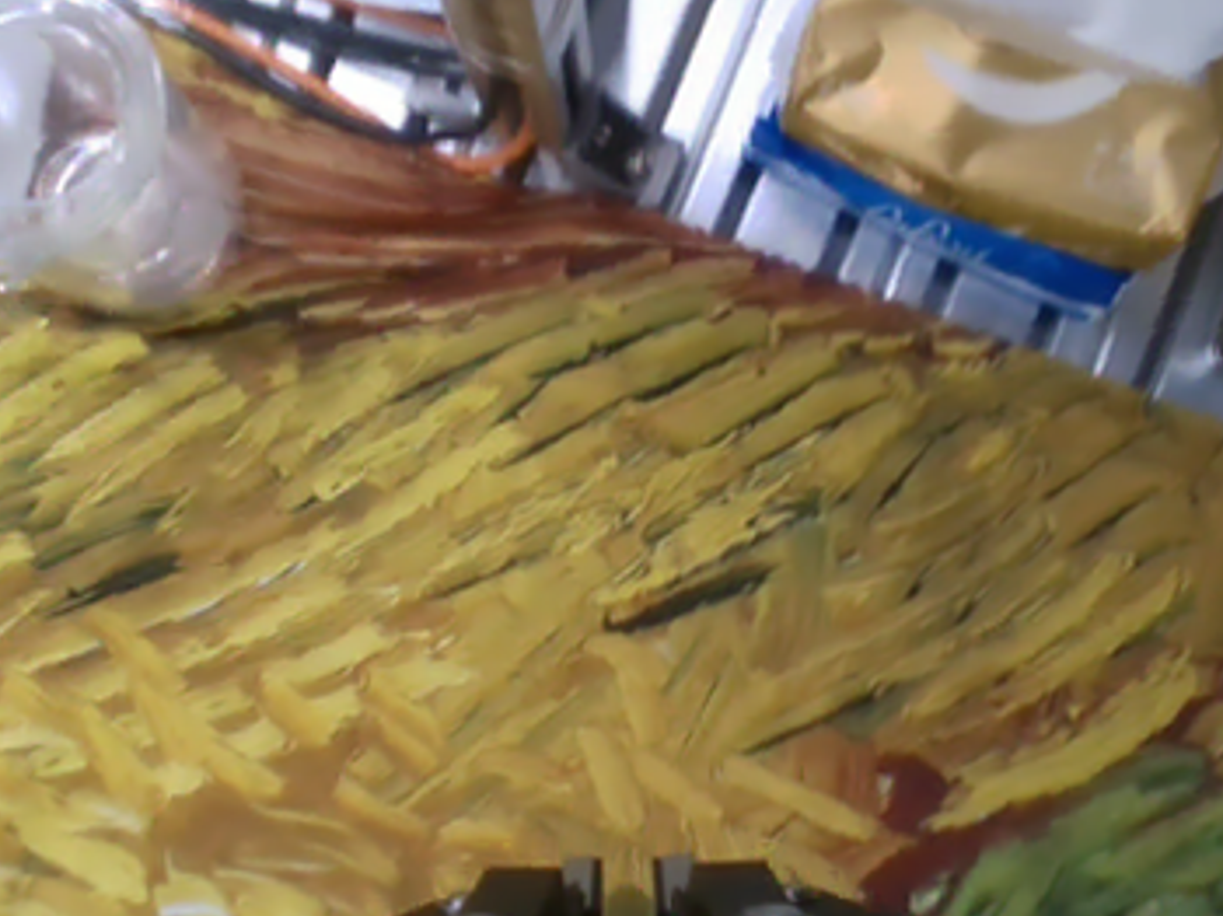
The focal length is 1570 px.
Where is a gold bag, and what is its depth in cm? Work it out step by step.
Pixel: (1088, 183)
Edge pixels: (793, 82), (1216, 160)
Apparent size = √((1216 − 793)² + (160 − 82)²) = 430 px
Physical size ≈ 13.1 cm
Depth = focal length × physical size / apparent size = 1570 × 13.1 / 430 = 47.8 cm
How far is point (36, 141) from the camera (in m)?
0.540
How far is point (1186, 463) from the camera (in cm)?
55.6
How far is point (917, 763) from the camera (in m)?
0.544
